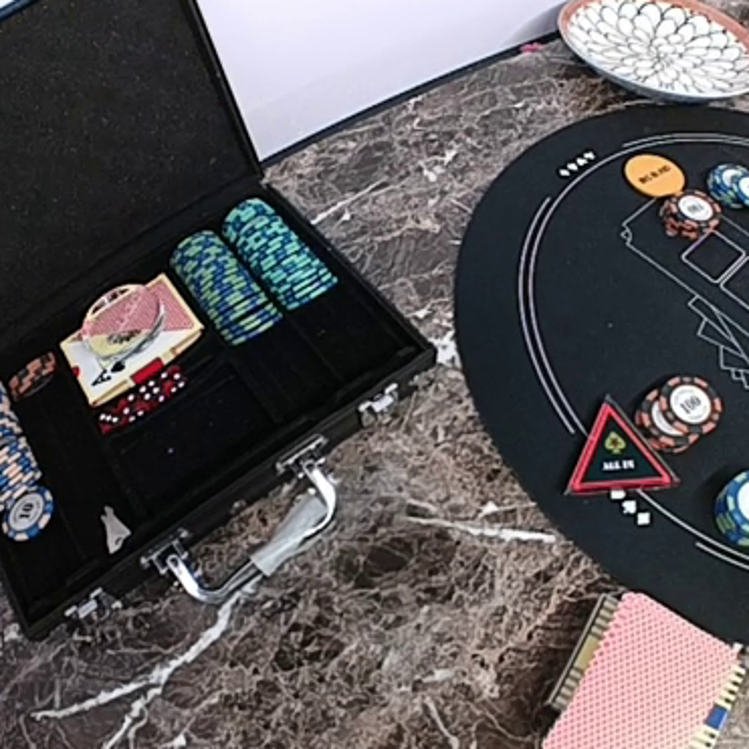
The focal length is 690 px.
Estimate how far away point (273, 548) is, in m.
0.39
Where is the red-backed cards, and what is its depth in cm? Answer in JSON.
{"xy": [645, 697], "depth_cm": 30.9}
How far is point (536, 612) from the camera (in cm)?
36.7
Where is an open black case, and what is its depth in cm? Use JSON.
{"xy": [105, 360], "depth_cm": 43.2}
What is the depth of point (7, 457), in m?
0.40
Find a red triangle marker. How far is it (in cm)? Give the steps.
Pixel: (626, 449)
Edges: (583, 444), (673, 482)
Size in pixels = sqrt((673 - 583)^2 + (482 - 444)^2) = 98 px
Physical size ≈ 5.9 cm
Depth = focal length * physical size / size in pixels = 690 * 5.9 / 98 = 41.5 cm
